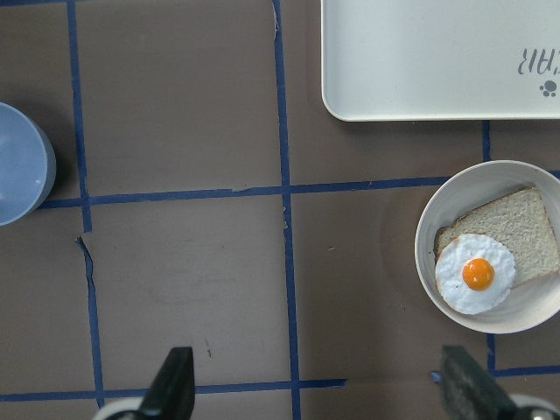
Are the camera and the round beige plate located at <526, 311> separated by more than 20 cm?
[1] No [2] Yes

[2]

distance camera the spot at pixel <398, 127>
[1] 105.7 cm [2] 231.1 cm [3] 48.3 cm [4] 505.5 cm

[3]

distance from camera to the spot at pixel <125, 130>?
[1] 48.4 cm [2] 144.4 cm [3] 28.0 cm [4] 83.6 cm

[1]

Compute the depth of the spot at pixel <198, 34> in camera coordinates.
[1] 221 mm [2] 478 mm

[2]

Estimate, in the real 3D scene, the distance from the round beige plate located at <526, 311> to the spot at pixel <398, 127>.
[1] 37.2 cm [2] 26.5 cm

[2]

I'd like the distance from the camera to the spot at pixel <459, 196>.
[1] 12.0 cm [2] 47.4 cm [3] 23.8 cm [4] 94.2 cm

[2]

